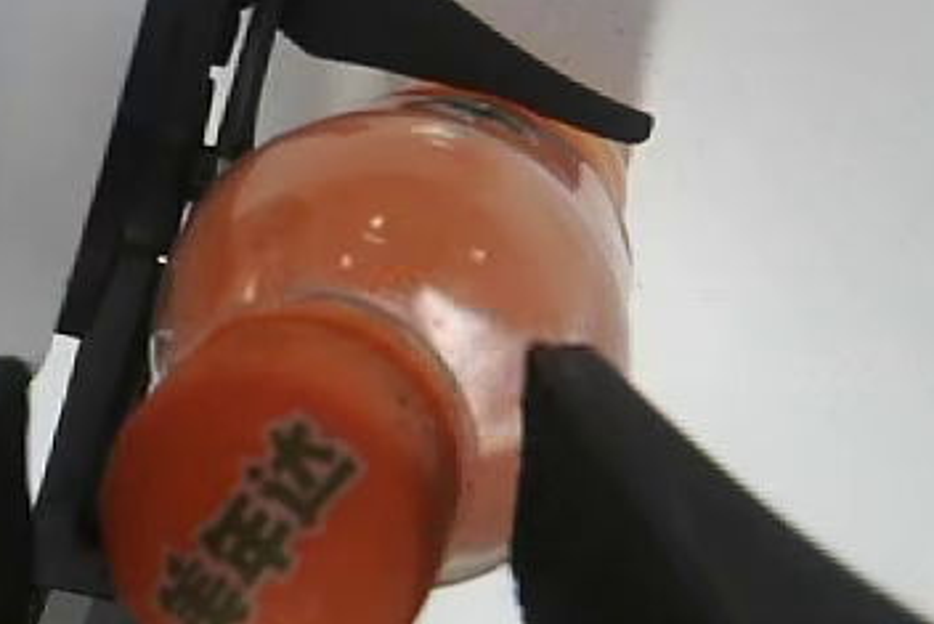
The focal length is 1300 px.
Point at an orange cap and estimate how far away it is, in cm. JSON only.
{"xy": [279, 487], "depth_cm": 10.8}
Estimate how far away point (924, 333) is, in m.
0.33
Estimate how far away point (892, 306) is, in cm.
32.7
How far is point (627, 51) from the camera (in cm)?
33.0
